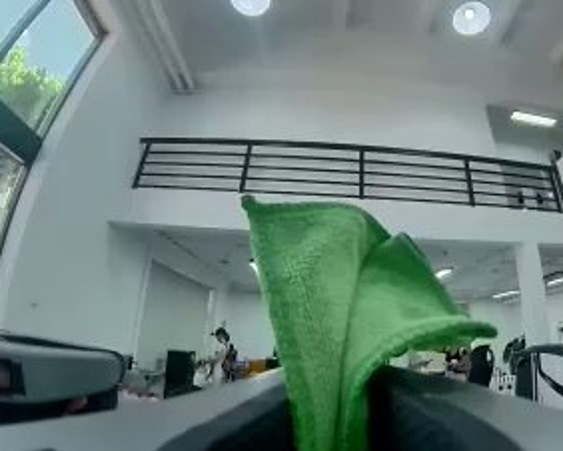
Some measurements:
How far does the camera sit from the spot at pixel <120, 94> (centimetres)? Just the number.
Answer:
351.2
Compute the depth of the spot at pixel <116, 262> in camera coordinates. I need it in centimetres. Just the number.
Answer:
382.7
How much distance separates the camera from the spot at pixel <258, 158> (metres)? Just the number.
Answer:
3.800
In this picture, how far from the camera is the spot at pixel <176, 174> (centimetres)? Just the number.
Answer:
384.4
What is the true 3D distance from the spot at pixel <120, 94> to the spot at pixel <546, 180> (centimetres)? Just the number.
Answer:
587.3
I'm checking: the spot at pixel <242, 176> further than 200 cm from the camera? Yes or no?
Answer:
yes
